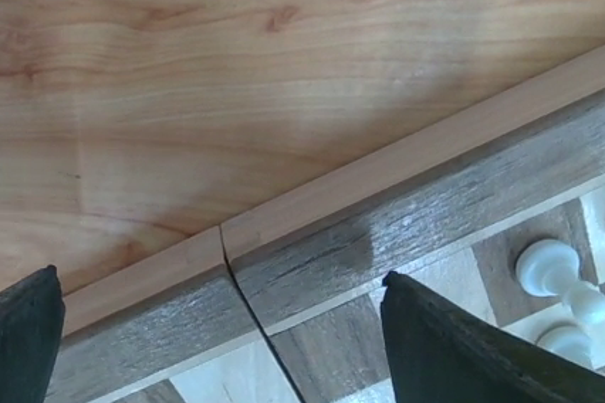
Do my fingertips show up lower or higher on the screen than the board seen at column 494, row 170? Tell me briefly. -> The fingertips are lower in the shot.
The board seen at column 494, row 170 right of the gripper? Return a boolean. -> true
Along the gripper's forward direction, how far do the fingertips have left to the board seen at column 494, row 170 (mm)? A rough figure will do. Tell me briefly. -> Around 22 millimetres to go.
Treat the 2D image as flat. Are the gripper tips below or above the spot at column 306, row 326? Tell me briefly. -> The gripper tips appear above the spot at column 306, row 326 in the 2D image.
